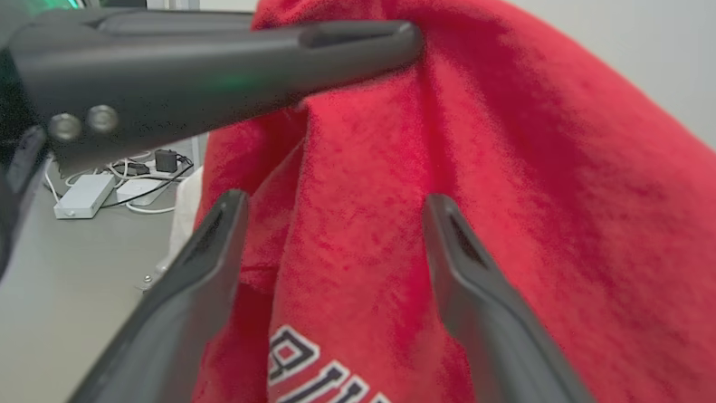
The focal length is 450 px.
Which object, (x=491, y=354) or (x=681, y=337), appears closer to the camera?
(x=491, y=354)

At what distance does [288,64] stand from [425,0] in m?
0.036

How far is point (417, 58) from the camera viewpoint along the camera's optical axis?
0.351ft

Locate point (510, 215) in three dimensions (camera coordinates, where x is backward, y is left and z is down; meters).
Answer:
(-0.111, -0.037, 0.003)

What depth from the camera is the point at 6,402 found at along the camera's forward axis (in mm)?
645

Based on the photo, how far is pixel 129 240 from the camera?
104.2 cm

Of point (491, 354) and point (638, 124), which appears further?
point (638, 124)

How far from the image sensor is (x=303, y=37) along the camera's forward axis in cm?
9.1

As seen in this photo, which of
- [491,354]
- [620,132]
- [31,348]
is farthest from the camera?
[31,348]

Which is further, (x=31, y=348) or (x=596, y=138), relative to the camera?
(x=31, y=348)

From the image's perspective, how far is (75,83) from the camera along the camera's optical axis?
74 mm

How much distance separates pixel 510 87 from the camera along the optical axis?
10.3 centimetres

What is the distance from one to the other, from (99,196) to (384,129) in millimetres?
1266

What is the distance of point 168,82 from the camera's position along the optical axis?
0.260ft

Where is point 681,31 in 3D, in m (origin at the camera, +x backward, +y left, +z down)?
(-0.476, -0.351, -0.185)

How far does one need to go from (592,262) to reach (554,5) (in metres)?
0.510

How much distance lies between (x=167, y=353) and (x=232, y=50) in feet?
0.181

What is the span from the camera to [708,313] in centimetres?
10.0

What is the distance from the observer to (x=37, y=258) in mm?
951

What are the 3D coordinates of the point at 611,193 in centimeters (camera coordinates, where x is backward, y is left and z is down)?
(-10.1, -5.7, -0.2)

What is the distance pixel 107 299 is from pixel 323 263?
91.2cm

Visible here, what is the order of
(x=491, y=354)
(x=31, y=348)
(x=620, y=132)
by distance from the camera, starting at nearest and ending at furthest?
1. (x=491, y=354)
2. (x=620, y=132)
3. (x=31, y=348)
